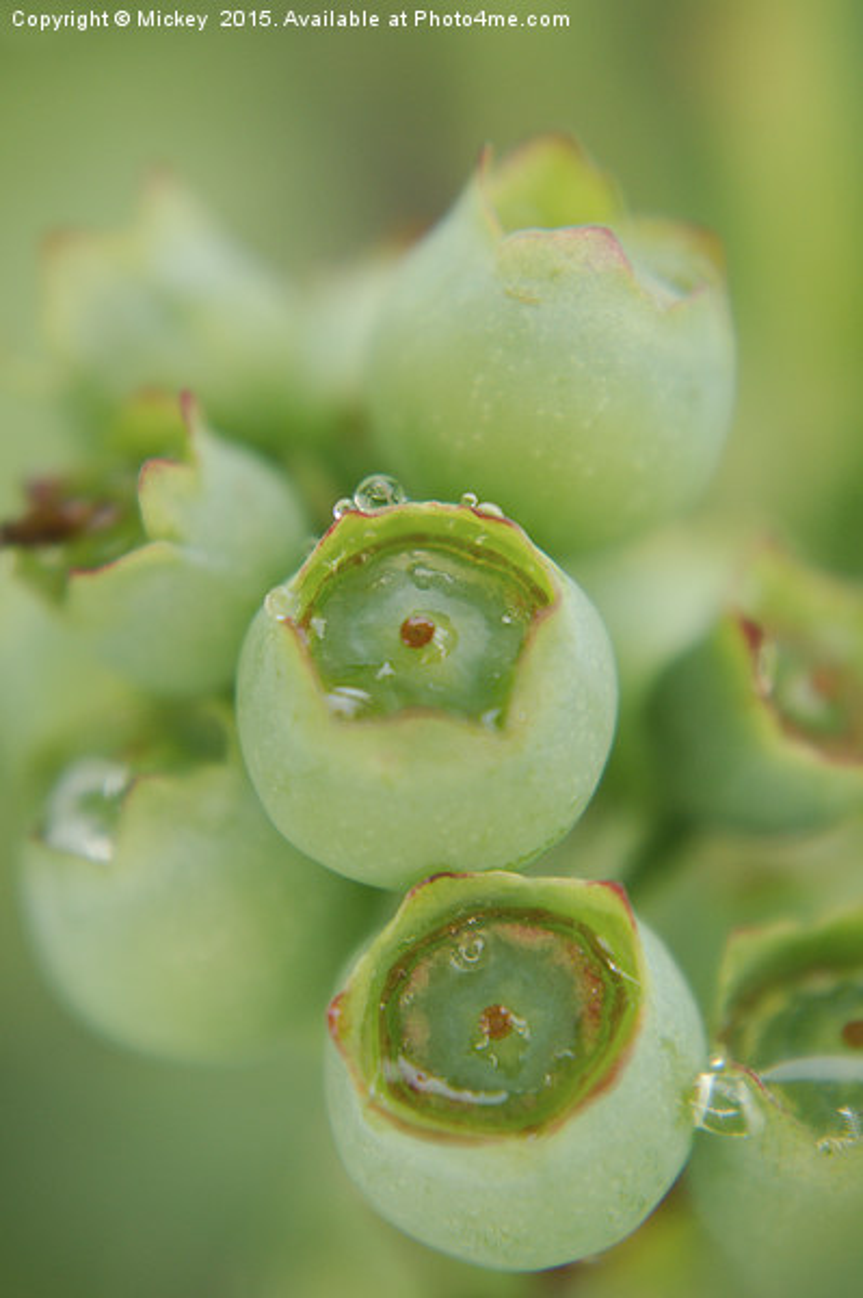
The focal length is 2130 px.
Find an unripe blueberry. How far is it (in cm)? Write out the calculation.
Position in the image: (556, 353)
Edges: (483, 159), (626, 535)
Apparent size = sqrt((626 - 483)**2 + (535 - 159)**2) = 402 px
Real size ~ 1.1 cm
Distance = focal length * real size / apparent size = 2130 * 1.1 / 402 = 5.8 cm
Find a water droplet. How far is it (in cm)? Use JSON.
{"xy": [87, 808], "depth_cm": 6.2}
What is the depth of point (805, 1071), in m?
0.06
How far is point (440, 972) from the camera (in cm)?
5.4
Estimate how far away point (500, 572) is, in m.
0.05
